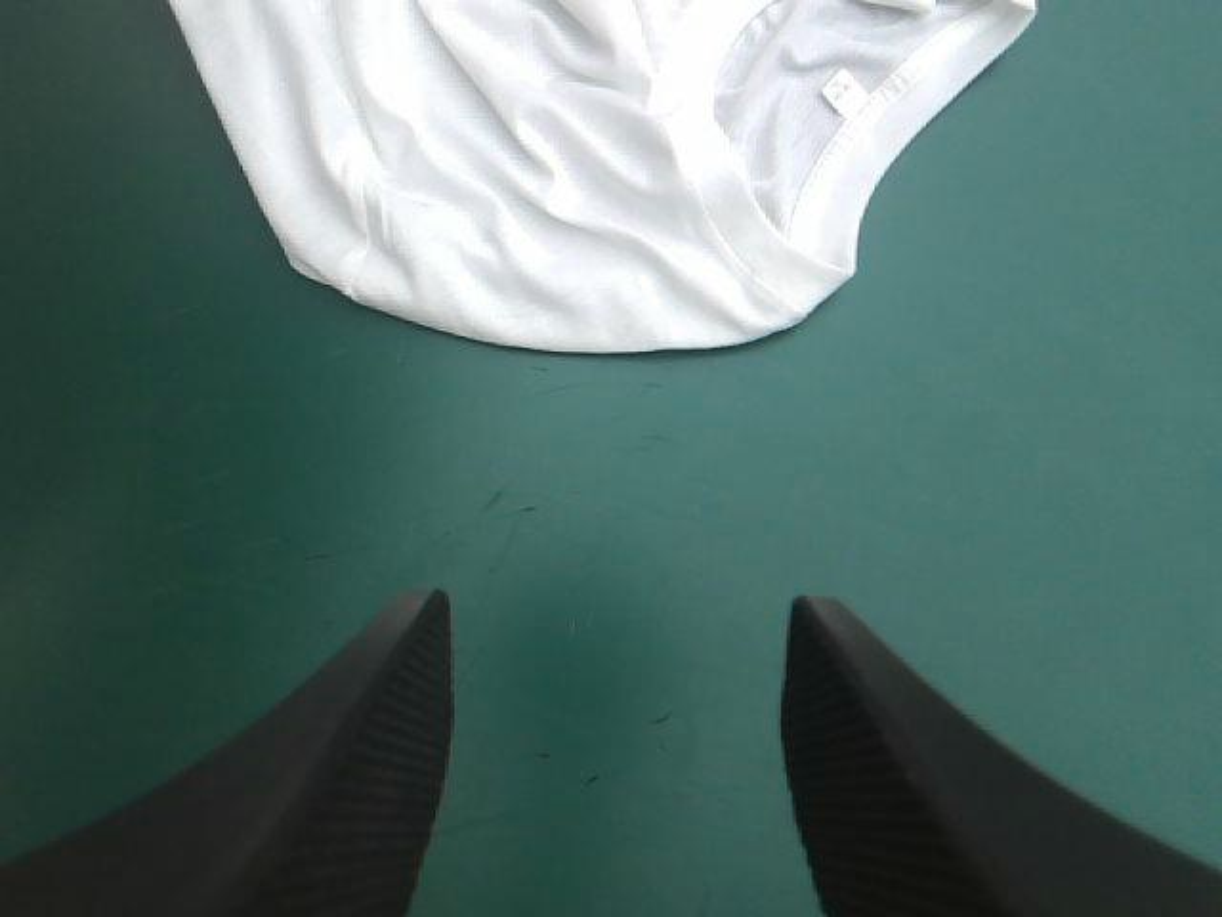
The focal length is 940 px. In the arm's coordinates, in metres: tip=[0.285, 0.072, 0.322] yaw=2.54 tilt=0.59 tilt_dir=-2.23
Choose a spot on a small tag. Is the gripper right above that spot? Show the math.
Small tag: at (833, 86)
Where the gripper would land: (580, 641)
Offset right in the picture ~ 0.101 m
Offset up in the picture ~ 0.231 m
Picture right, in the arm's axes = (cos(yaw), sin(yaw)) = (cos(2.54), sin(2.54)) = (-0.824, 0.566)
Picture up, in the arm's axes = (-sin(yaw), cos(yaw)) = (-0.566, -0.824)
Move = offset right * picture right + offset up * picture up = 0.101 * (-0.824, 0.566) + 0.231 * (-0.566, -0.824) = (-0.214, -0.133) m
New position = tip + move = (0.285, 0.072) + (-0.214, -0.133) = (0.071, -0.061) m
Length of the move = sqrt((-0.214)**2 + (-0.133)**2) = 0.252 m
Lined up (within 0.02 m)? 0.252 >= 0.02, so no
